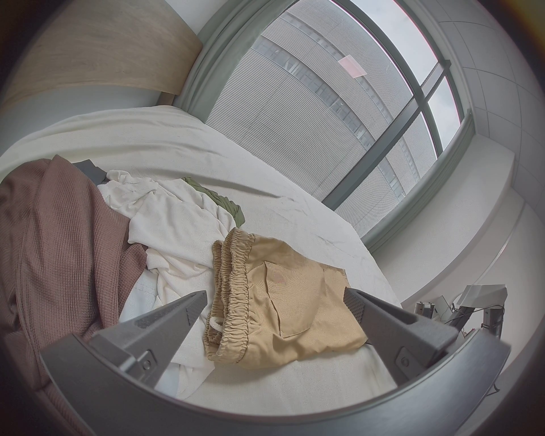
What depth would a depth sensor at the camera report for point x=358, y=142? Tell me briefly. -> It's roughly 1.187 m from the lens.
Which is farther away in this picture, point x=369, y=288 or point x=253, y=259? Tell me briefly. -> Point x=369, y=288, I'd say.
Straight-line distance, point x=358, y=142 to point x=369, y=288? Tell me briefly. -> I'd say 1.282 m.
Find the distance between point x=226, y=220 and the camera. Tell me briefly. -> About 0.264 m from the camera.
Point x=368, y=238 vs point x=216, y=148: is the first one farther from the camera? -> yes
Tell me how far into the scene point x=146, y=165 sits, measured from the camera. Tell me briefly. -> The depth is 0.253 m.
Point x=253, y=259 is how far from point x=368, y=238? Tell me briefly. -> Looks like 1.836 m.
